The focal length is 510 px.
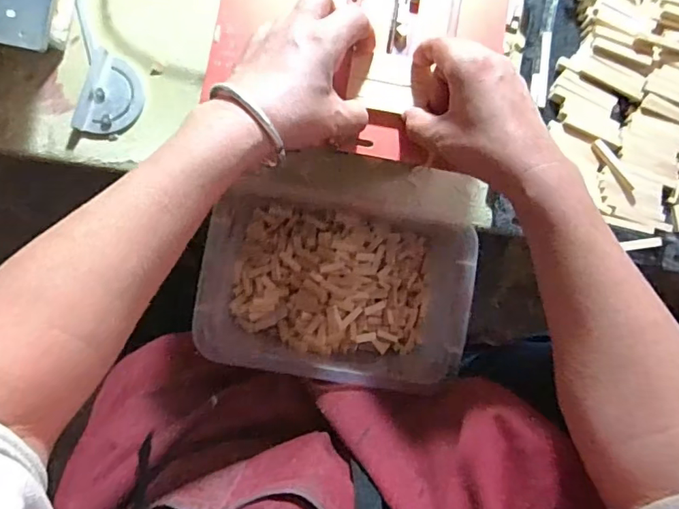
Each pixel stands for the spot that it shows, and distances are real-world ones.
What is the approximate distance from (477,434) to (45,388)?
28.7 cm

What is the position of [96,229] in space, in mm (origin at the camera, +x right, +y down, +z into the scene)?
(-134, -14, 284)

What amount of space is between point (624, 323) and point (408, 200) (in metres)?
0.277

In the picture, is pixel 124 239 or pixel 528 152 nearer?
pixel 124 239

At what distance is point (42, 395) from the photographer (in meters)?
0.269

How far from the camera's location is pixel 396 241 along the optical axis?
614 millimetres

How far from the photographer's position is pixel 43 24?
449 millimetres

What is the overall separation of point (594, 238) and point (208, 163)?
0.239 metres

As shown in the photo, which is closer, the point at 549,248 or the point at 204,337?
the point at 549,248

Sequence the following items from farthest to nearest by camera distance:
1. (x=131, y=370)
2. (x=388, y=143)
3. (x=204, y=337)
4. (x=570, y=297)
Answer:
(x=131, y=370) > (x=204, y=337) > (x=388, y=143) > (x=570, y=297)

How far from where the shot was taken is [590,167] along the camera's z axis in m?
0.531

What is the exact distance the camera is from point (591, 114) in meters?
0.531

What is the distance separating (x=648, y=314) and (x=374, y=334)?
332mm

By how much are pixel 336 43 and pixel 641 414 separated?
0.297m

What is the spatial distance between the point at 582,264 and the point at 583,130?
0.920ft

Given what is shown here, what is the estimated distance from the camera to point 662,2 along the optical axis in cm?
51.8

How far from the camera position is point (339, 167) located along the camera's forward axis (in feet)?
1.767

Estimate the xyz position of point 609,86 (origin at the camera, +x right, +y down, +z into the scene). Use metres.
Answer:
(0.287, -0.179, 0.530)

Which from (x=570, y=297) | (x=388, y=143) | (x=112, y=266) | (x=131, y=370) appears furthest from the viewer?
(x=131, y=370)

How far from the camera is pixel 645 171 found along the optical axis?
1.741 ft

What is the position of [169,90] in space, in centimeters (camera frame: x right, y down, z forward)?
(-18.1, -17.4, 53.7)

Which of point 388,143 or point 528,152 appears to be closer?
point 528,152

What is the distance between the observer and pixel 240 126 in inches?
12.19
